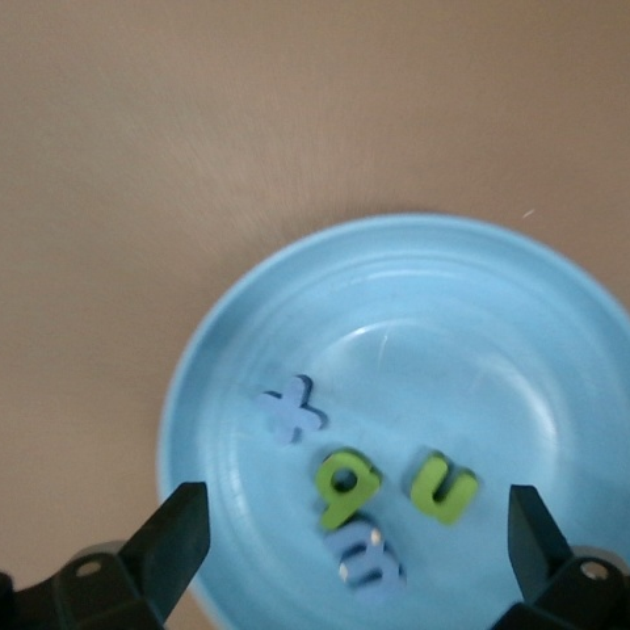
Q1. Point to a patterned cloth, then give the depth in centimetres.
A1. This photo doesn't show any patterned cloth.

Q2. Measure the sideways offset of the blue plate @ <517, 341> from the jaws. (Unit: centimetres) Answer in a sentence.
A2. Measured left/right from the fingertips, the blue plate @ <517, 341> sits 6.1 centimeters right.

